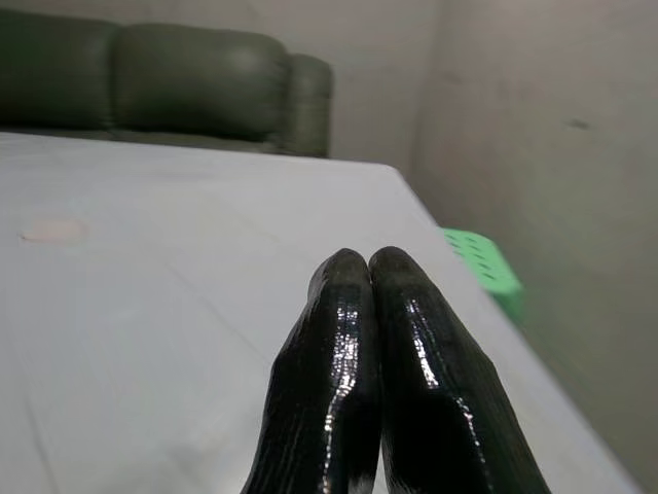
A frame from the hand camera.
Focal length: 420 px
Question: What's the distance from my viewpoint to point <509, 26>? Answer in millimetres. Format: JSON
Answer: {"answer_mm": 996}

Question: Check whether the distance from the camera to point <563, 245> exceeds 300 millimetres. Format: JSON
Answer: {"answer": true}

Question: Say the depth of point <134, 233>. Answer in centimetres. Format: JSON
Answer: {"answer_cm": 39.8}

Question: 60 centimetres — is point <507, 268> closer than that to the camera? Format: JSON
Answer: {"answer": false}

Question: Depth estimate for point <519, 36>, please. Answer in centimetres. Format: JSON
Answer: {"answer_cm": 94.4}

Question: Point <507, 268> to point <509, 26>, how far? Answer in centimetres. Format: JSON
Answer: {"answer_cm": 60.4}

